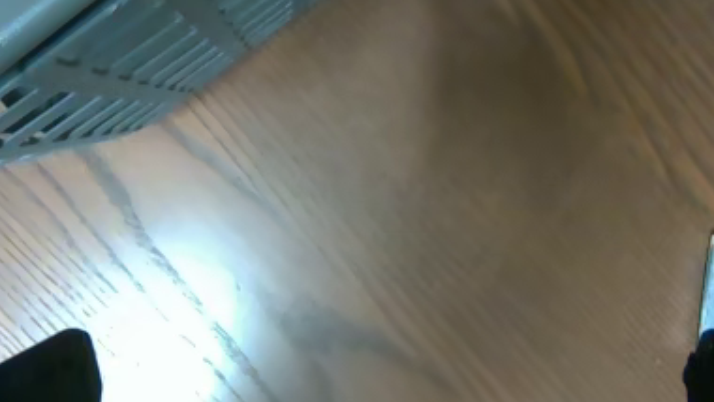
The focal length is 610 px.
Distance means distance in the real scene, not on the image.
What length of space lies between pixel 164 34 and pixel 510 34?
9.14 inches

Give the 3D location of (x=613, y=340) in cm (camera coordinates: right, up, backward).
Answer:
(15.5, -8.4, -36.8)

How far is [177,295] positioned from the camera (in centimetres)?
35.4

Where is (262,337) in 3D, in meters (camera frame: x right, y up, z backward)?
(-0.054, -0.077, -0.358)

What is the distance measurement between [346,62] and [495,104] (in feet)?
0.298

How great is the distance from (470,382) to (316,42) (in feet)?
0.716

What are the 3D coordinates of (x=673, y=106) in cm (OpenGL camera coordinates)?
(19.4, 5.8, -36.0)

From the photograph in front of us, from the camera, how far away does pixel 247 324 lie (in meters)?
0.357

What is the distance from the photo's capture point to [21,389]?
8.5cm

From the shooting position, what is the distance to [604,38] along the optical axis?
0.355 m

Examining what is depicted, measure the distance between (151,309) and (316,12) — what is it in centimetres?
19.3

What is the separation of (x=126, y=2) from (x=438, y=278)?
26.3 cm

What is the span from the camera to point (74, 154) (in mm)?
346

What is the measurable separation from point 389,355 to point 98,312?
0.166m

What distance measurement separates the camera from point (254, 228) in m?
0.354

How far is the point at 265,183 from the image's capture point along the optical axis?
352 millimetres

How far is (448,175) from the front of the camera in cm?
35.6

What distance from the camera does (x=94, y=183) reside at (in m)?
0.348
